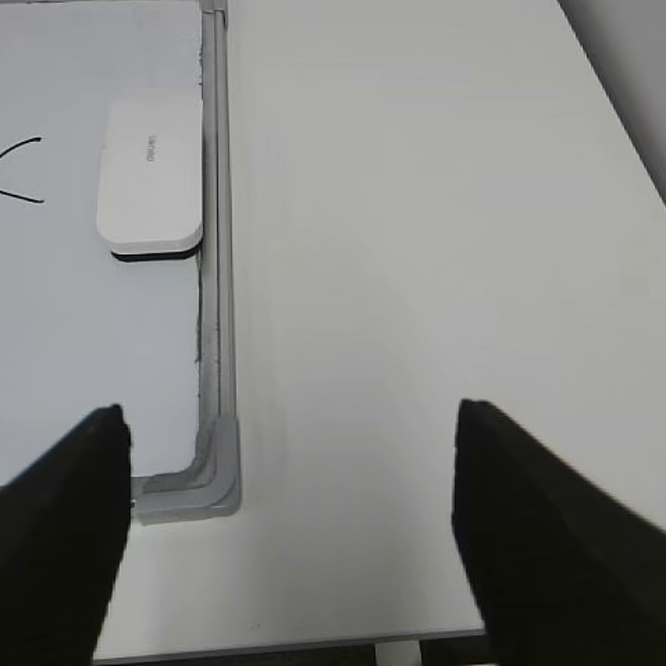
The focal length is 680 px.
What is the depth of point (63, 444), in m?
0.10
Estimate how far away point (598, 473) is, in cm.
34.0
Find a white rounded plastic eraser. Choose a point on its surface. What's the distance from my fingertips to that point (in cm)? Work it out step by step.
Where the fingertips would meet: pixel (289, 450), depth ≈ 12.1 cm
White rounded plastic eraser: pixel (149, 214), depth ≈ 40.9 cm
Forward = object depth - fingertip depth = 40.9 - 12.1 = 28.8 cm
Right of the fingertips ≈ -8.7 cm
Down from the fingertips ≈ -8.1 cm
Total distance = √(forward² + right² + down²) = √(28.8² + (-8.7)² + (-8.1)²) = 31.2 cm
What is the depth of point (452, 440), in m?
0.35
